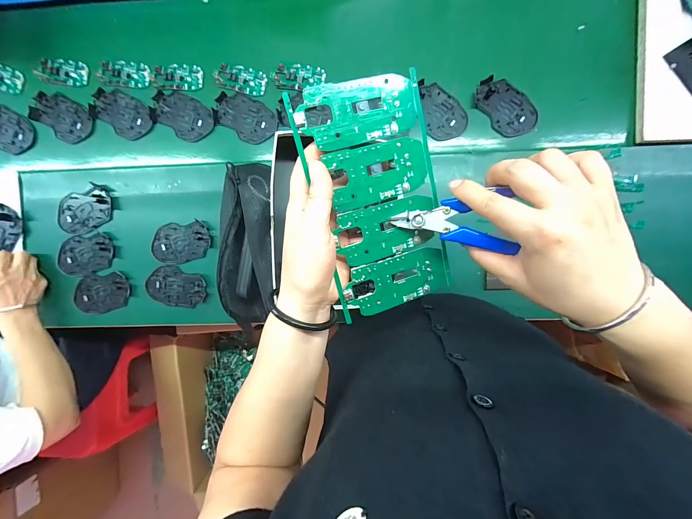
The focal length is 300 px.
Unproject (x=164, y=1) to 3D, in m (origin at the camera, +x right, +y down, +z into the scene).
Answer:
(-0.325, -0.462, 0.531)

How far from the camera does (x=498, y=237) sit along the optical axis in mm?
223

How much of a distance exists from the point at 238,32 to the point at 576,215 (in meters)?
0.640

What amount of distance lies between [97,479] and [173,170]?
58.45 inches

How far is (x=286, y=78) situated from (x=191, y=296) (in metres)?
0.435

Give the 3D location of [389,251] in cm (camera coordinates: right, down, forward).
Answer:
(3.9, -0.7, 26.3)

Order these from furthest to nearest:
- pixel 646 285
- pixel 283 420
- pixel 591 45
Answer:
pixel 591 45, pixel 283 420, pixel 646 285

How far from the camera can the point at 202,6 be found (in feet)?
1.762

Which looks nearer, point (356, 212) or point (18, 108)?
point (356, 212)

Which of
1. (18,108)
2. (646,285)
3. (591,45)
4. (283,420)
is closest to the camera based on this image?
(646,285)

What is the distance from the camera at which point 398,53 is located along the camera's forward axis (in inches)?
22.21

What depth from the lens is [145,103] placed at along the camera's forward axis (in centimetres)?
54.2

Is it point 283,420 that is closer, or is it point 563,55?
point 283,420

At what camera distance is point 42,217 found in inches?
22.24

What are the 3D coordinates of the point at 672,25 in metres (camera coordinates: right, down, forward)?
(0.523, -0.375, 0.476)

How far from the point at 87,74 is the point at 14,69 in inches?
5.41

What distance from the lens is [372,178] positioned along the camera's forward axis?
247 millimetres

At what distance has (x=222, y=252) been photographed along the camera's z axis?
46.2 centimetres

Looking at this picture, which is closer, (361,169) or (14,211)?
(361,169)

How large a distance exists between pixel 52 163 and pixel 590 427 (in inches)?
33.53

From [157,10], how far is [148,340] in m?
0.906

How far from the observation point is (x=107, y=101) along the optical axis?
547 mm

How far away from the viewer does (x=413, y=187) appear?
25.7 cm
